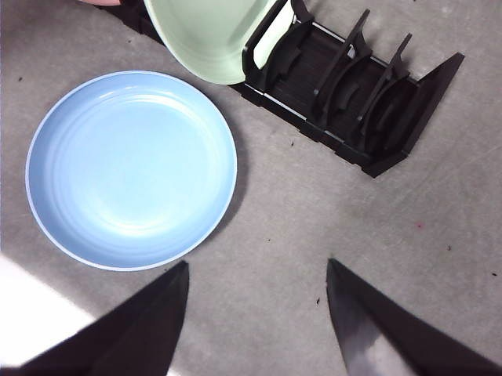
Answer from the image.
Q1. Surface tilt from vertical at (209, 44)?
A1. About 40°

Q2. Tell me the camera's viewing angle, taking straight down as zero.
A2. About 12°

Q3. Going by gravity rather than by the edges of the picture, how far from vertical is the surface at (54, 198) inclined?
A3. About 64°

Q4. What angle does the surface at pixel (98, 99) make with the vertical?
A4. About 51°

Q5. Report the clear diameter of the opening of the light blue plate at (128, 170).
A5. About 19.0 centimeters

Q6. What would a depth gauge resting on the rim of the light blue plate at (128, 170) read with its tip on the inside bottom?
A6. About 2.3 centimeters

